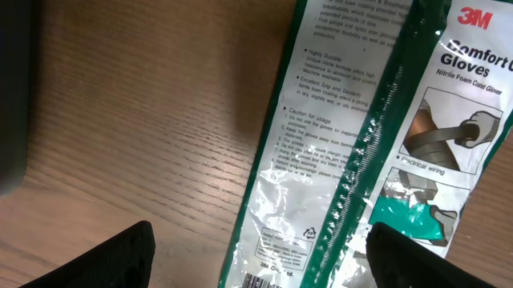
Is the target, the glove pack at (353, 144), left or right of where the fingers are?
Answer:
I'd say right.
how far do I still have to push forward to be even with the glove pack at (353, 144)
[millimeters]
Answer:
Something like 63 mm.
